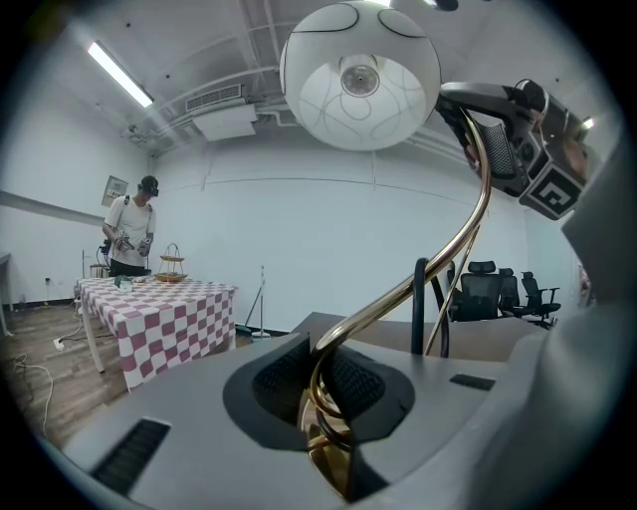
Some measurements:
(1) 3ft — is point (267, 223) closer than that to the camera?
Solution: No
(2) How far away from the viewer does point (337, 234) sit? Use feet.
Solution: 6.1
(3) Calculate the distance from point (259, 161) to point (267, 223). Use feet.
Solution: 3.2
(4) Q: distance between point (434, 144) and point (337, 234)? Use feet.
Solution: 6.2
(5) So how far away from us is point (256, 307) in this picture? Use feet.
Solution: 5.9
(6) Does point (261, 198) fall at a range of less than 8ft from the camera?
Solution: Yes
(7) Point (434, 144) and point (420, 154): which is further from the camera?
Solution: point (420, 154)
